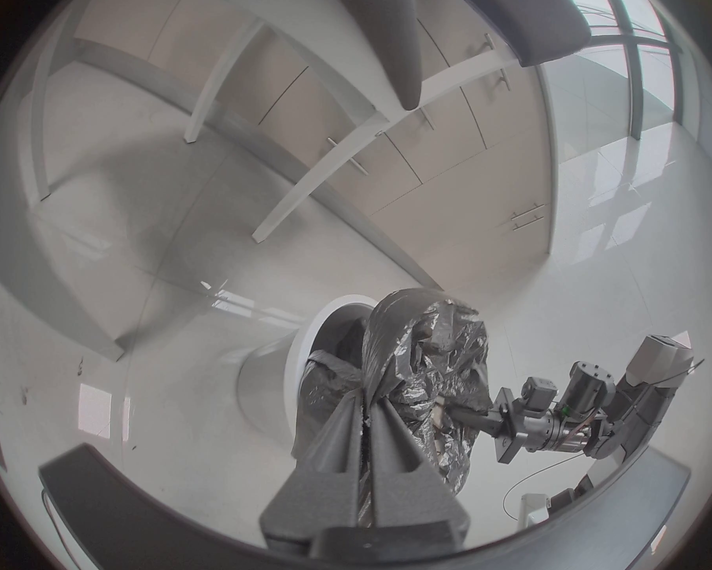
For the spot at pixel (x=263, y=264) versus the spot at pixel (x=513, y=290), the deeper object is the spot at pixel (x=513, y=290).
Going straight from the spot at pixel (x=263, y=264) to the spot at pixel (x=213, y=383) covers 27.2 cm.
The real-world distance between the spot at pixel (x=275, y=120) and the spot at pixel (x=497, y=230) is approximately 88.2 cm.
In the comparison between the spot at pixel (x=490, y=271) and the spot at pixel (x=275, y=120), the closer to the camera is the spot at pixel (x=275, y=120).
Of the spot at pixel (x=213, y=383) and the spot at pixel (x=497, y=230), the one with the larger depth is the spot at pixel (x=497, y=230).
